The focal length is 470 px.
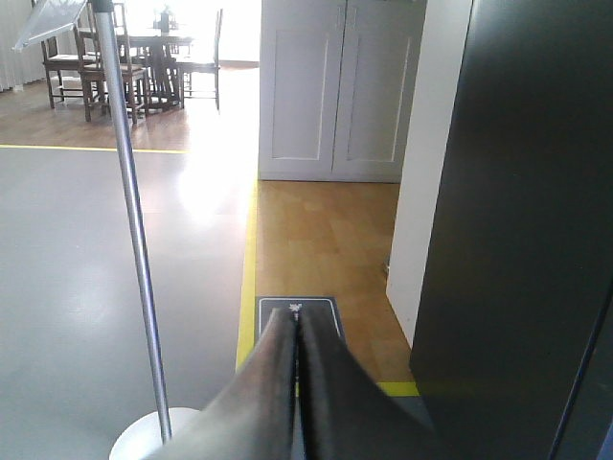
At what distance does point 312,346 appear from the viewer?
93 mm

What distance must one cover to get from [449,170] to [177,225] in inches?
62.28

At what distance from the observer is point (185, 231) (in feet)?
7.657

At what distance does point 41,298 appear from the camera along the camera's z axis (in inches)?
70.00

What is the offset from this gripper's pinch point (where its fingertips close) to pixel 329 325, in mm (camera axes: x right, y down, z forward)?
(7, -5, -17)

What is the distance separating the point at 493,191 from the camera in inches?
37.06

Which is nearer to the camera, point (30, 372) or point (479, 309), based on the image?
point (479, 309)

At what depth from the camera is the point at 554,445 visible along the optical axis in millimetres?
744

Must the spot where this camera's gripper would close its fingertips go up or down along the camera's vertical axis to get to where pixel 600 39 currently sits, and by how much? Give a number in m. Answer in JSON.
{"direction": "up", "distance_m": 0.270}

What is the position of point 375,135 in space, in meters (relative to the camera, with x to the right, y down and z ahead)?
(0.507, -0.473, 2.948)

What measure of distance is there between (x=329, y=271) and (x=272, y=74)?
4.463ft

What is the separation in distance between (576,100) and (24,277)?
6.512 feet

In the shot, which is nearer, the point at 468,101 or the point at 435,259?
the point at 468,101

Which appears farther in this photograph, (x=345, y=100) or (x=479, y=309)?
(x=345, y=100)

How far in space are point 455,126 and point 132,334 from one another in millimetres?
1206

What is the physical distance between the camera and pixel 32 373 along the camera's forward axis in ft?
4.641

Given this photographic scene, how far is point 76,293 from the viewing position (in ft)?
5.937

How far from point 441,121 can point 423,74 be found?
229 mm

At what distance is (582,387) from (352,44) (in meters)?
2.377

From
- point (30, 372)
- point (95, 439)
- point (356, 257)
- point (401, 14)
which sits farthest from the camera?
point (401, 14)

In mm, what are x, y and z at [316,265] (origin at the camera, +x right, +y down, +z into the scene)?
(93, 239, 2038)

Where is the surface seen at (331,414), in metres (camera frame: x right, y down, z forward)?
(0.005, 0.030, 0.070)

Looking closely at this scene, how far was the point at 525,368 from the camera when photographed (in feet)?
2.708

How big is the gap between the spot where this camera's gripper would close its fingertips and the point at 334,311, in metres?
1.649

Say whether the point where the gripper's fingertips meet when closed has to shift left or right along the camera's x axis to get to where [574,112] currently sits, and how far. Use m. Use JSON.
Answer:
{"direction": "right", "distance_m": 0.420}

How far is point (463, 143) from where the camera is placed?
3.593 ft

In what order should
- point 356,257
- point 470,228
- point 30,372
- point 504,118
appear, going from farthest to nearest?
point 356,257 → point 30,372 → point 470,228 → point 504,118
